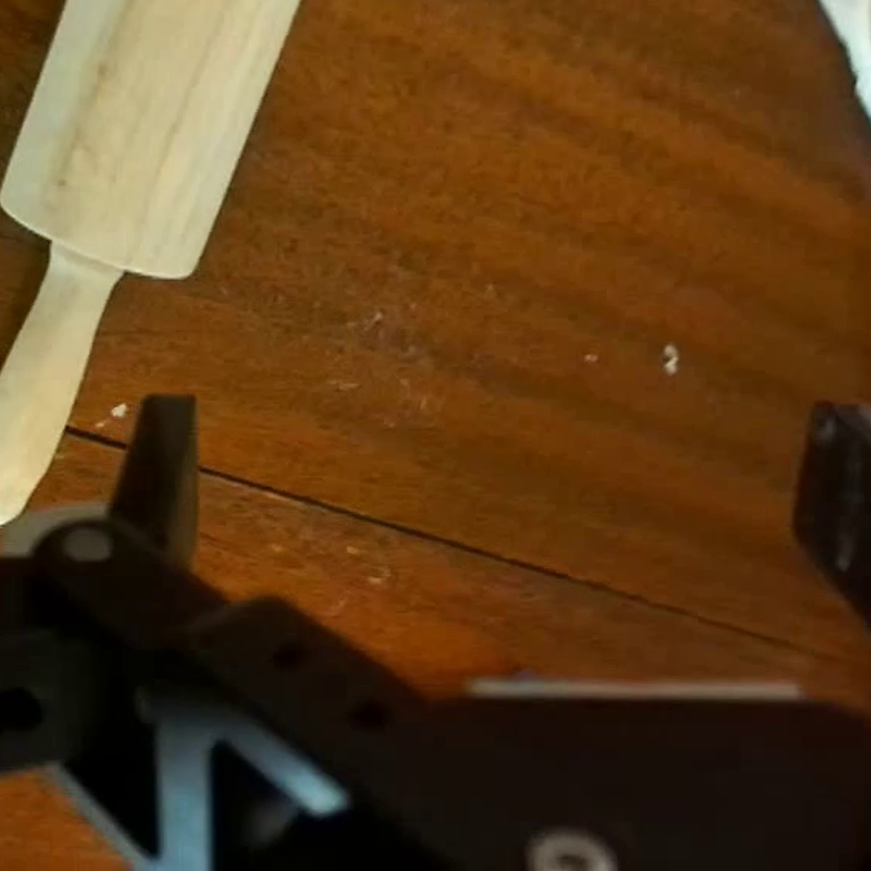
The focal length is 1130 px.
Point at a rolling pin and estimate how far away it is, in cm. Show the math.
Position in the image: (205, 28)
Endpoints: (36, 87), (236, 165)
Size in the image = √((236 − 36)² + (165 − 87)²) = 215 px
Actual size ≈ 6.0 cm
Depth = focal length × actual size / size in the image = 1130 × 6.0 / 215 = 31.5 cm
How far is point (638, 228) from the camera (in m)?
0.383
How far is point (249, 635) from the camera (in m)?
0.094
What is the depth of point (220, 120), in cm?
31.6
